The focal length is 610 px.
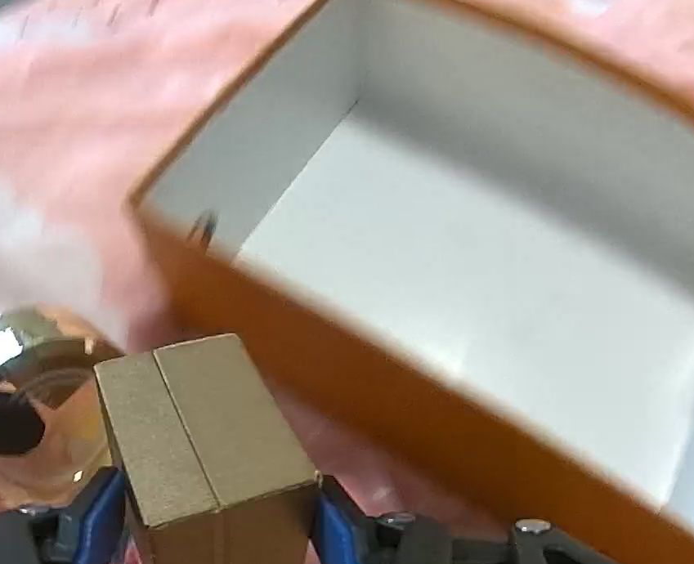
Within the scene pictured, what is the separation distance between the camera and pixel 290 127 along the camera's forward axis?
1.153 feet

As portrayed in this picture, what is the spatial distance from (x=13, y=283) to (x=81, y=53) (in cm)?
18.1

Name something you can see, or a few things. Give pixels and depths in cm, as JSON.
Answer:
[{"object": "small gold carton", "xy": [209, 474], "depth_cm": 11.2}]

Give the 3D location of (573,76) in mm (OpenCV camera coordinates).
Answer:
(127, -112, 307)

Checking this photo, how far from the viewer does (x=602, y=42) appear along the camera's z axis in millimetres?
486

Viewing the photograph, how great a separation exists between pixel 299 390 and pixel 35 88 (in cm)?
24.5

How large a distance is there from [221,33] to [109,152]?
0.146 meters

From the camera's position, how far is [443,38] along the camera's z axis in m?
0.336

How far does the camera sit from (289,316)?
0.230 meters

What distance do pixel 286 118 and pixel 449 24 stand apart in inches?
4.32

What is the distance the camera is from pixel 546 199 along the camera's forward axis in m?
0.378

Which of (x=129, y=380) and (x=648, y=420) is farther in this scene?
(x=648, y=420)

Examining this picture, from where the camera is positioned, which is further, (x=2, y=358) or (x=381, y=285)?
(x=381, y=285)

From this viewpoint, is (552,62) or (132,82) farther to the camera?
(132,82)

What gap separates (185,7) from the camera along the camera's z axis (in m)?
0.480

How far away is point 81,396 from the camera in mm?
181

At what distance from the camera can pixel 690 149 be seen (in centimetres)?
29.4

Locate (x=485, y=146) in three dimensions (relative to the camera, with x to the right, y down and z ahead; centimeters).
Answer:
(9.4, -8.9, 39.3)
